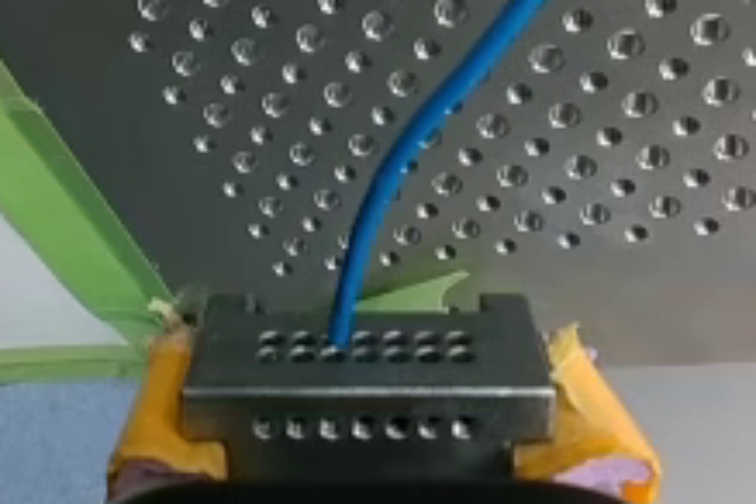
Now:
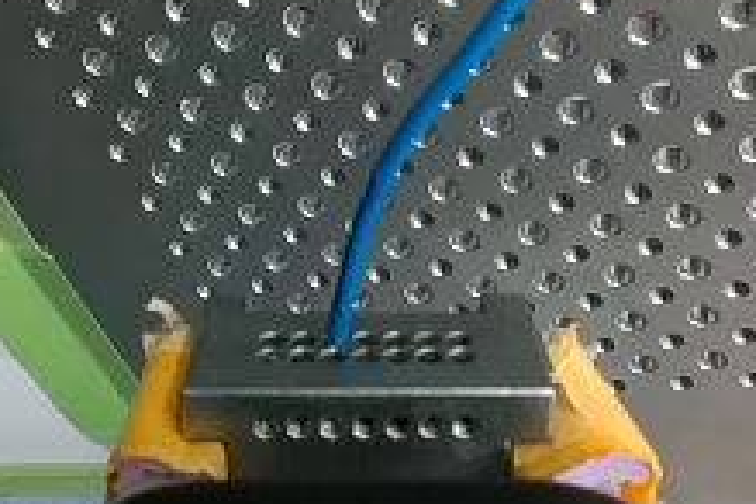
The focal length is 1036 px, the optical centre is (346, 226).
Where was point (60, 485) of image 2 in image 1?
[68, 369]
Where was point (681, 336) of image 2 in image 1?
[705, 174]
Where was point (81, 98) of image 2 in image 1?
out of view
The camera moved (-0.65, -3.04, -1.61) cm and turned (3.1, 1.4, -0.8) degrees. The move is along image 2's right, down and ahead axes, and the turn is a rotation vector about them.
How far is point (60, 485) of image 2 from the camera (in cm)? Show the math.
Match in image 1: (68, 369)
Lens distortion: small
With the camera's turn undone = (68, 369) rotated by (-3.1, -1.4, 0.8) degrees = (36, 424)
Parallax in y = 424 - 485 = -61 px
Pixels from centre = 424 - 226 = 198 px
Depth = (focal length * move down - pixels from centre * move ahead) / parallax = (1036 * (-3.04) - 198 * (-1.61)) / (-61) = (-3149.44 - (-318.78)) / (-61) = -2830.66 / (-61) = 46.4 cm
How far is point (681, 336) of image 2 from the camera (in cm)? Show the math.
Match in image 1: (705, 174)
Lens distortion: small
With the camera's turn undone = (705, 174) rotated by (-3.1, -1.4, 0.8) degrees = (677, 235)
Parallax in y = 235 - 336 = -101 px
Pixels from centre = 235 - 226 = 9 px
Depth = (focal length * move down - pixels from centre * move ahead) / parallax = (1036 * (-3.04) - 9 * (-1.61)) / (-101) = (-3149.44 - (-14.49)) / (-101) = -3134.95 / (-101) = 31.0 cm
